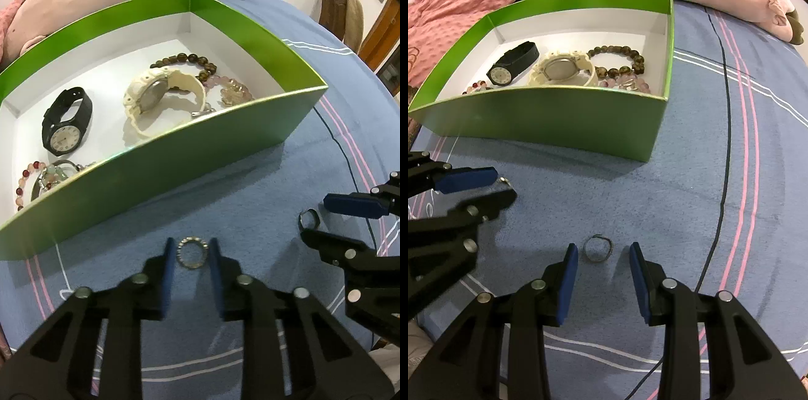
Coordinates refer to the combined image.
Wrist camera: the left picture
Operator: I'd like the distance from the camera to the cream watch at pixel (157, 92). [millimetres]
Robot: It's about 132 mm away.
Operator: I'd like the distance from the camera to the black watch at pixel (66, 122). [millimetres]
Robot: It's about 115 mm away.
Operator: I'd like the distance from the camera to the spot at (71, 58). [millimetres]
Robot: It's about 138 mm away.
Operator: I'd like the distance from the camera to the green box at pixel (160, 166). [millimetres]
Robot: It's about 93 mm away.
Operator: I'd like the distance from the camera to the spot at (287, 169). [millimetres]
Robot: It's about 149 mm away.
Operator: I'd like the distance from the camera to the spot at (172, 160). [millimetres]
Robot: It's about 93 mm away.
